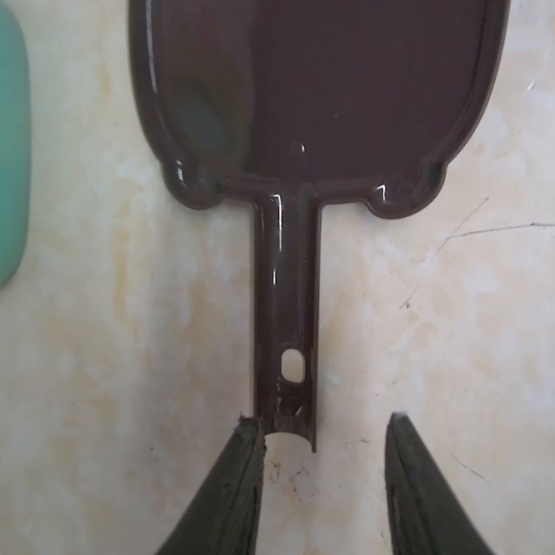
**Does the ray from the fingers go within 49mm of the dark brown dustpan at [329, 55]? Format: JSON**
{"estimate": false}

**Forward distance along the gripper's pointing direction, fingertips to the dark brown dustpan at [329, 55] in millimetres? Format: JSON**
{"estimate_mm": 117}

